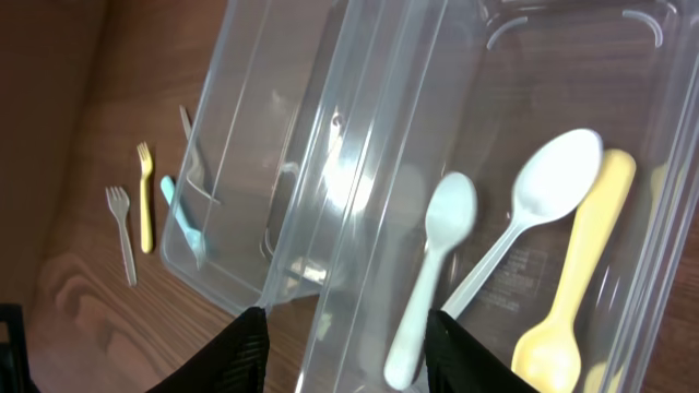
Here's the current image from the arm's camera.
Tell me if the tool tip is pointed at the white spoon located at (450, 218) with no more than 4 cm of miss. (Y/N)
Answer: N
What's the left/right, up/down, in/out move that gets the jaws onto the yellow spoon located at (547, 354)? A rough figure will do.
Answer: The move that takes the tool tip to the yellow spoon located at (547, 354), in its own frame, is 11 cm right, 9 cm down and 7 cm forward.
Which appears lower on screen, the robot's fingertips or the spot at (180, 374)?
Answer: In the image, the spot at (180, 374) appears lower than the robot's fingertips.
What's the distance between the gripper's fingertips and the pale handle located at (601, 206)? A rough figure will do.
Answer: Right now, the pale handle located at (601, 206) is 18 cm from the gripper tips.
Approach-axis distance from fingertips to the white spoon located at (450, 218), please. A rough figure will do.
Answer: Only counting the approach direction, the white spoon located at (450, 218) is forward of the fingertip plane by 15 cm.
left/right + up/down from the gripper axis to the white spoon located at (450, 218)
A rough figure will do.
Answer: In the gripper's own frame, pointing the fingers straight at the white spoon located at (450, 218) calls for a shift of 7 cm right and 5 cm down.
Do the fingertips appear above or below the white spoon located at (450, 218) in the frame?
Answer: The fingertips appear below the white spoon located at (450, 218) in the frame.
